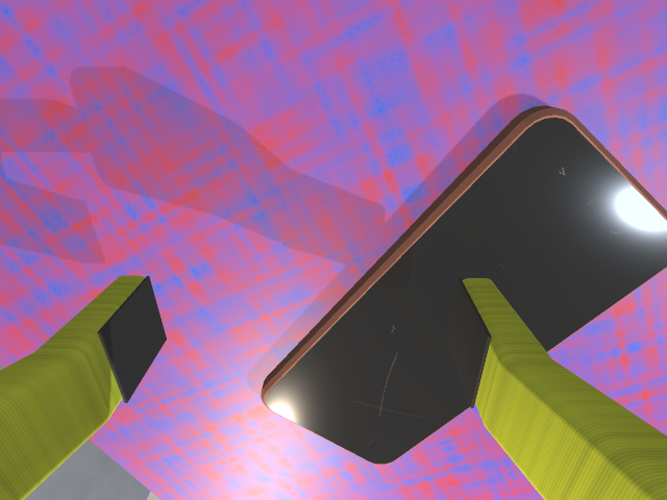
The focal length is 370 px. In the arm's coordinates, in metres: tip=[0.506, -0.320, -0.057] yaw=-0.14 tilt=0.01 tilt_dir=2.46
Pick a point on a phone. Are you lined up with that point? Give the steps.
Phone: pixel (484, 224)
Spot straight below the gripper: (312, 261)
Offset right in the image ≈ 0.051 m
Offset up in the image ≈ 0.017 m
Image right, in the arm's axes = (cos(yaw), sin(yaw)) = (cos(-0.14), sin(-0.14)) = (0.990, -0.140)
Image up, in the arm's axes = (-sin(yaw), cos(yaw)) = (0.140, 0.990)
Move = offset right · image right + offset up · image up = 0.051 · (0.990, -0.140) + 0.017 · (0.140, 0.990) = (0.053, 0.010) m
Goal = tip + move = (0.506, -0.320) + (0.053, 0.010) = (0.559, -0.310) m
Distance to move = √(0.053² + 0.010²) = 0.054 m
Lined up (within 0.02 m)? 0.054 ≥ 0.02, so no
